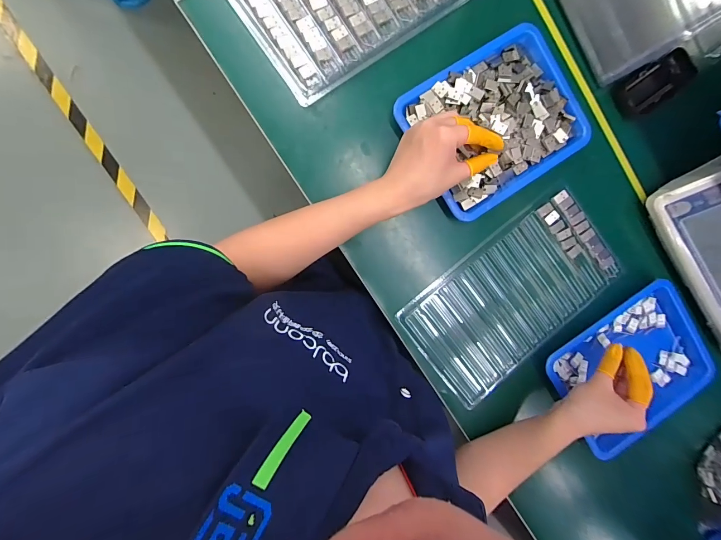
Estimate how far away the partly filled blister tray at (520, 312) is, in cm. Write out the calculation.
Edges: (430, 365), (597, 231)
Actual span ≈ 28.7 cm
Span in pixels = √((597 - 430)² + (365 - 231)²) = 214 px
Focal length ≈ 340 px
Depth = focal length × actual span / span in pixels = 340 × 28.7 / 214 = 45.6 cm
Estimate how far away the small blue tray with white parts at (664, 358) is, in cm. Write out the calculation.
Edges: (561, 397), (686, 307)
Actual span ≈ 21.5 cm
Span in pixels = √((686 - 561)² + (397 - 307)²) = 154 px
Depth = focal length × actual span / span in pixels = 340 × 21.5 / 154 = 47.5 cm
